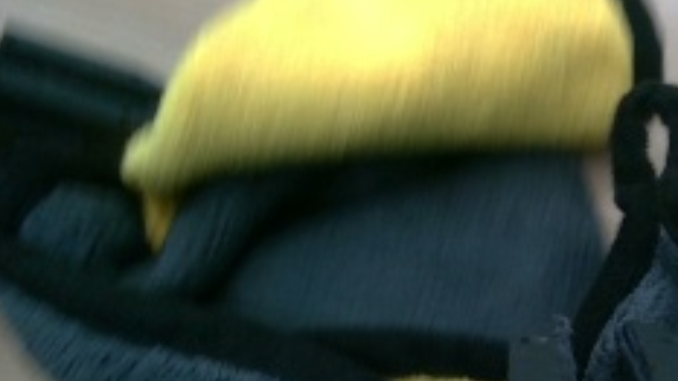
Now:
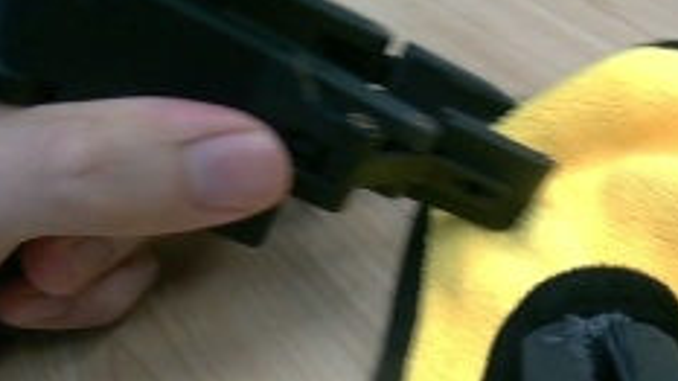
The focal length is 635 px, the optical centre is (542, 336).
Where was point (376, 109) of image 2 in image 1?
moved
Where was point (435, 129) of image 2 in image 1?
moved
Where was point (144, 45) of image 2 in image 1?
moved
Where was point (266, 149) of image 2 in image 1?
out of view
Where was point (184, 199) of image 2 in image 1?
out of view
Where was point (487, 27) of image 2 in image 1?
out of view
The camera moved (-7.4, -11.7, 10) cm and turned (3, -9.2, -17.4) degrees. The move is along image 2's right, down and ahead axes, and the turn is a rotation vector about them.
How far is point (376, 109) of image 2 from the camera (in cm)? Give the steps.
Same point in image 1: it moved, so can't triangulate
Depth ≈ 13.7 cm
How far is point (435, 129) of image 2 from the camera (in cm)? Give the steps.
Same point in image 1: it moved, so can't triangulate
Depth ≈ 15.1 cm
